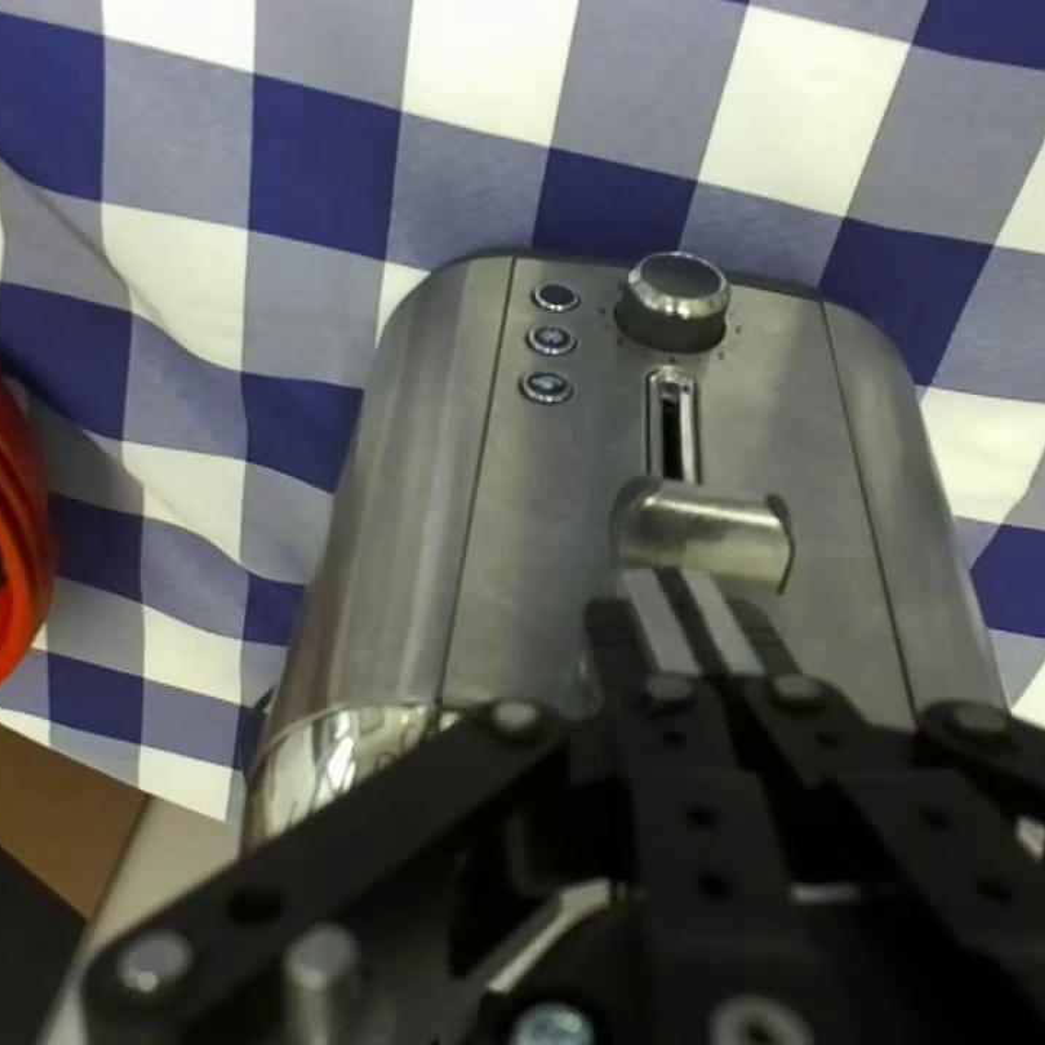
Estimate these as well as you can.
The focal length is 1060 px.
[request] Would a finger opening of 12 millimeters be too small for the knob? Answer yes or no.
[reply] Yes.
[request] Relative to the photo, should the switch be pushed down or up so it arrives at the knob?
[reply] Up.
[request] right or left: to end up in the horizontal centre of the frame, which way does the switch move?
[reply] Left.
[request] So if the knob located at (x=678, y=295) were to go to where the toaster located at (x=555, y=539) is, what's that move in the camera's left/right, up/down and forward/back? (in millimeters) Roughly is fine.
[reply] Left 33 millimeters, down 57 millimeters and back 42 millimeters.
